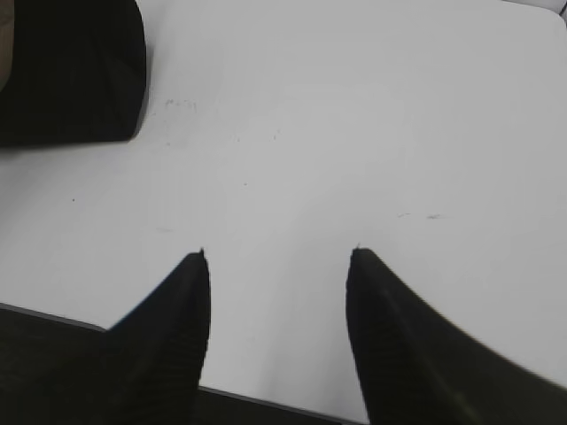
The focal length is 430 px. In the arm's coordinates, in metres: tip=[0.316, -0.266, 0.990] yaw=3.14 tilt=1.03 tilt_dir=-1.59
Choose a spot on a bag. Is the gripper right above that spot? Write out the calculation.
Bag: at (70, 70)
Going straight down, the gripper lands at: (266, 414)
Offset right in the image ≈ -0.165 m
Offset up in the image ≈ 0.250 m
Image right, in the arm's axes = (cos(yaw), sin(yaw)) = (cos(3.14), sin(3.14)) = (-1.000, 0.002)
Image up, in the arm's axes = (-sin(yaw), cos(yaw)) = (-0.002, -1.000)
Move = offset right × image right + offset up × image up = -0.165 × (-1.000, 0.002) + 0.250 × (-0.002, -1.000) = (0.165, -0.250) m
New position = tip + move = (0.316, -0.266) + (0.165, -0.250) = (0.481, -0.516) m
Length of the move = √(0.165² + (-0.250)²) = 0.300 m
Lined up (within 0.02 m)? 0.300 ≥ 0.02, so no
